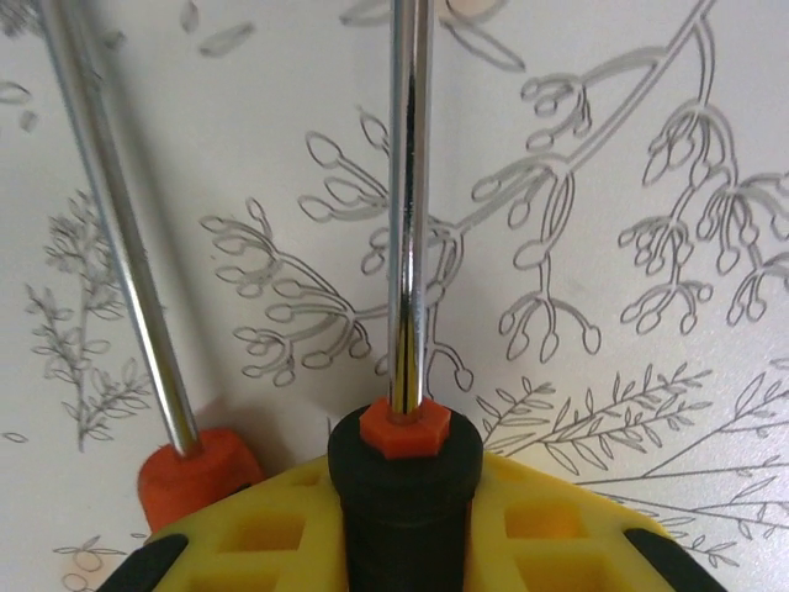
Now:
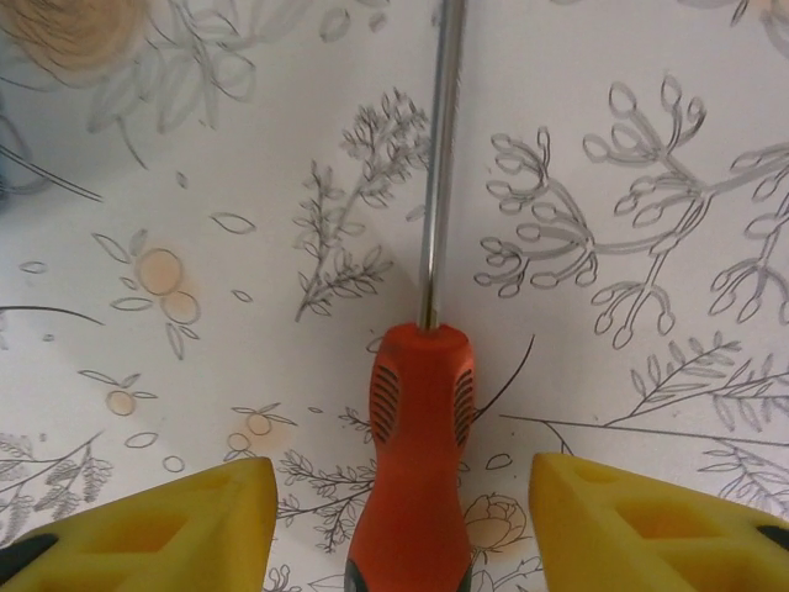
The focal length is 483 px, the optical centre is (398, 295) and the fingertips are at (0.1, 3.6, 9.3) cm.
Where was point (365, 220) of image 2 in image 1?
[106, 335]
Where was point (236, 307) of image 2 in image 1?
[14, 450]
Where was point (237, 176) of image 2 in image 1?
out of view
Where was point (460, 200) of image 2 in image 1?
[194, 294]
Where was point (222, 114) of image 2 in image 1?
out of view
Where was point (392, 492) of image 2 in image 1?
out of view
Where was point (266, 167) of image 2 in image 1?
out of view
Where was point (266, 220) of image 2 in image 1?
[8, 355]
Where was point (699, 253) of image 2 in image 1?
[472, 297]
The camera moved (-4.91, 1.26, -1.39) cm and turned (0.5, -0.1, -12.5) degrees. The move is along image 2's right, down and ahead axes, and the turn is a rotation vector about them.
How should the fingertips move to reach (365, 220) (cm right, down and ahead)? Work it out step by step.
Same point in image 1: (106, 335)
Lens distortion: small
With the camera's turn undone = (106, 335) rotated by (-0.5, 0.1, 12.5) degrees = (105, 275)
Shift in x = 105 - 365 = -260 px
Pixels from centre = 105 - 398 = -293 px
Depth = (focal length · move right - pixels from centre · move ahead) / shift = (483 · (-4.91) - (-293) · (-1.39)) / (-260) = (-2371.53 - 407.27) / (-260) = -2778.8 / (-260) = 10.7 cm
Right of the camera = (x - centre x) · depth / focal length = (365 - 398) · 10.7 / 483 = -0.7 cm
Down from the camera = (y - centre y) · depth / focal length = (220 - 295) · 10.7 / 483 = -1.7 cm
Offset = (right, down, depth) - fingertips = (-0.7, -1.7, 10.7) - (0.1, 3.6, 9.3) = (-0.8, -5.3, 1.4) cm
Between the fingers? no
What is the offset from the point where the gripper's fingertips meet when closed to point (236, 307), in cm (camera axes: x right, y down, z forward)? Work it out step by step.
Same point in image 1: (14, 450)
Lens distortion: small
With the camera's turn undone = (14, 450) rotated by (-0.5, 0.1, 12.5) degrees = (-10, 368)
Shift in x = -10 - 236 = -246 px
Pixels from centre = -10 - 398 = -408 px
Depth = (focal length · move right - pixels from centre · move ahead) / shift = (483 · (-4.91) - (-408) · (-1.39)) / (-246) = (-2371.53 - 567.12) / (-246) = -2938.65 / (-246) = 11.9 cm
Right of the camera = (x - centre x) · depth / focal length = (236 - 398) · 11.9 / 483 = -4.0 cm
Down from the camera = (y - centre y) · depth / focal length = (307 - 295) · 11.9 / 483 = 0.3 cm
Offset = (right, down, depth) - fingertips = (-4.0, 0.3, 11.9) - (0.1, 3.6, 9.3) = (-4.1, -3.3, 2.6) cm
Between the fingers? no
